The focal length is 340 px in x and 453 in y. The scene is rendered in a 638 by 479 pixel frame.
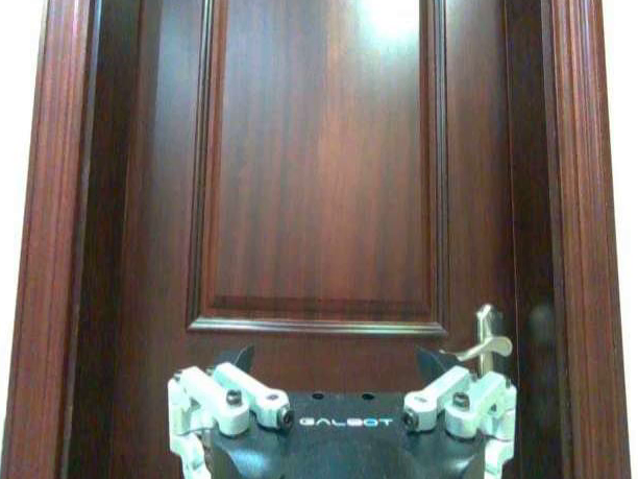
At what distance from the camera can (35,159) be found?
1.542 ft

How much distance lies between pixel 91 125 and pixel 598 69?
757mm

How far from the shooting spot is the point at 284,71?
0.621m

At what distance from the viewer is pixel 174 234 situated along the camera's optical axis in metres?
0.583

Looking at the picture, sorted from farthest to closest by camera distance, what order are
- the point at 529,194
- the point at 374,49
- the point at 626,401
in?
the point at 374,49 → the point at 529,194 → the point at 626,401

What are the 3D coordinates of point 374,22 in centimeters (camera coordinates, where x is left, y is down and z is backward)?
(-10.6, -30.8, -63.7)

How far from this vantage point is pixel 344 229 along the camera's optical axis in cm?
59.5

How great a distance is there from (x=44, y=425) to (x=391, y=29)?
0.725 meters

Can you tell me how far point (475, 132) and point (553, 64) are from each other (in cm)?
13.4

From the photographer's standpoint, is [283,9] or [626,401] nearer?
[626,401]

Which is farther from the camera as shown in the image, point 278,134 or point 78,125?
point 278,134

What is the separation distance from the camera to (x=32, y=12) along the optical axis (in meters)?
0.568

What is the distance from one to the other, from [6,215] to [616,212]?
946 mm

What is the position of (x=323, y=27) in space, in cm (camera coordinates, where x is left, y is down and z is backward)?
(-0.9, -29.8, -63.2)

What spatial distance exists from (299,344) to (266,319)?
6.5 cm

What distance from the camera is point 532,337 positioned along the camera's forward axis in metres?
0.544

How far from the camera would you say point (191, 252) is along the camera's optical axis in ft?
1.908

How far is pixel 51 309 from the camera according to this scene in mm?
459

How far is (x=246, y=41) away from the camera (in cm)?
62.3

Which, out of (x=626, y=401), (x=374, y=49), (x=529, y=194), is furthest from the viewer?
(x=374, y=49)

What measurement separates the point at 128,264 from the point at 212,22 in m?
0.361

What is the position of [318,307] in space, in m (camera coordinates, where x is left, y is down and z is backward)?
(0.001, 0.087, -0.579)

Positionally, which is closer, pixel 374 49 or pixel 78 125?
pixel 78 125
